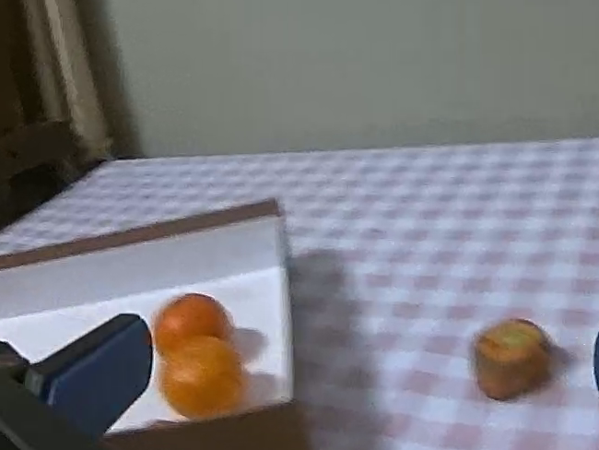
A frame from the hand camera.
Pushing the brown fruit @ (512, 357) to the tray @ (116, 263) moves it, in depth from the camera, farther
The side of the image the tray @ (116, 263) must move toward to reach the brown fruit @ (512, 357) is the right.
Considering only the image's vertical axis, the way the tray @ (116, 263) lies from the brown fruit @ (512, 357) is up.
